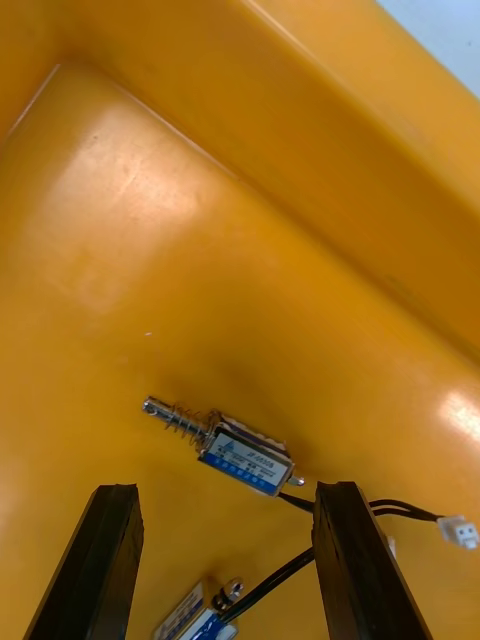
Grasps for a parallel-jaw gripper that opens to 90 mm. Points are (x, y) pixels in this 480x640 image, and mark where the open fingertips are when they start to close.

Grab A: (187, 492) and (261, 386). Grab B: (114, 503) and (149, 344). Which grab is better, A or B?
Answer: A

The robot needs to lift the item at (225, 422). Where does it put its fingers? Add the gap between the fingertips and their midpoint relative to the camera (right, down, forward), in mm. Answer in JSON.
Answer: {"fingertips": [[194, 485], [248, 392]], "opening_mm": 38, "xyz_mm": [-3, 44, 135]}

